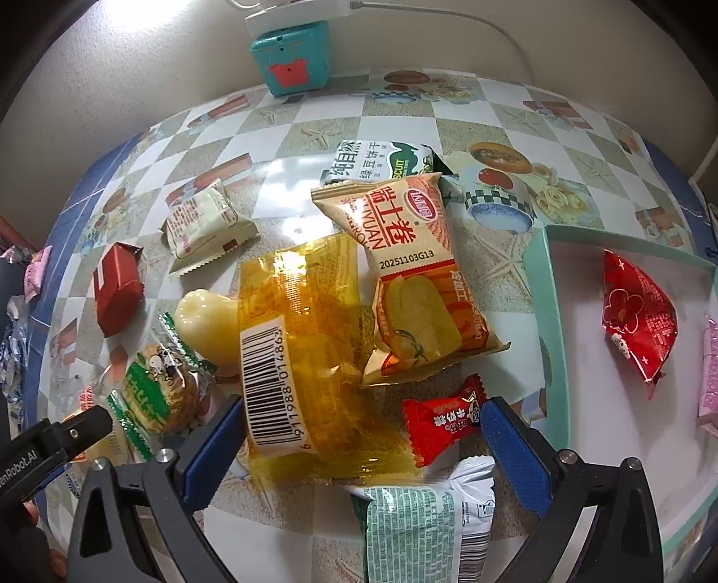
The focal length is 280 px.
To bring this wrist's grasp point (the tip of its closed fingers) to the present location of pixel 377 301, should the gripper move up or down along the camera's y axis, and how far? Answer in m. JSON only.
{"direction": "up", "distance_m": 0.042}

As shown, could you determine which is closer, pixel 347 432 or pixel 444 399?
pixel 347 432

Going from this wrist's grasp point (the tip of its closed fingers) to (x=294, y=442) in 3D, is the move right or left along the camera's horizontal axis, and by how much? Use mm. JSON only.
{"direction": "left", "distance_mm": 25}

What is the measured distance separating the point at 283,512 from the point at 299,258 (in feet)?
0.40

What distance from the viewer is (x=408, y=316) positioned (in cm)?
10.1

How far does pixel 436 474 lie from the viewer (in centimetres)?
10.7

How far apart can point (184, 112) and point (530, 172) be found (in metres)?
0.47

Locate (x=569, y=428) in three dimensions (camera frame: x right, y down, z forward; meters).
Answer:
(0.085, 0.046, 0.083)

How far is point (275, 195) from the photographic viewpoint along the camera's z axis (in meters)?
0.17

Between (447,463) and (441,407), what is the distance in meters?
0.03

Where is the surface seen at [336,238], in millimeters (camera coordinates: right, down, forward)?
(-12, -34, 117)

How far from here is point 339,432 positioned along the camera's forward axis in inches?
3.56

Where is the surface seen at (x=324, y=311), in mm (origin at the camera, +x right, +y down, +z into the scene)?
(-15, -1, 101)

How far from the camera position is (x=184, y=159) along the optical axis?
21.6cm

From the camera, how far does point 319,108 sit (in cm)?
21.7

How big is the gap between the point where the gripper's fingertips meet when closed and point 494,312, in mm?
78

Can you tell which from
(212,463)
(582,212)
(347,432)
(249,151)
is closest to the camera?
(212,463)

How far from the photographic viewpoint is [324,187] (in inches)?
4.99

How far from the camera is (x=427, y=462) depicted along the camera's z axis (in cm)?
10.4

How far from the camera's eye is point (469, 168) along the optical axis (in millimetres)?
170

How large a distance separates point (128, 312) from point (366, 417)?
179mm

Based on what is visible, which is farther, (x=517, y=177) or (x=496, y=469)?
(x=517, y=177)

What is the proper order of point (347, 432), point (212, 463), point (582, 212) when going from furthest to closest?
point (582, 212)
point (347, 432)
point (212, 463)

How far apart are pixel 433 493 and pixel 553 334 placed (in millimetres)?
86

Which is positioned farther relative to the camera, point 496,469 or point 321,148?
point 321,148

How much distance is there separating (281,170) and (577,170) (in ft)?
0.84

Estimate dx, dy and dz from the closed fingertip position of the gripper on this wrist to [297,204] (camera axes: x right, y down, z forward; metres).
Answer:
(-0.045, -0.111, 0.040)
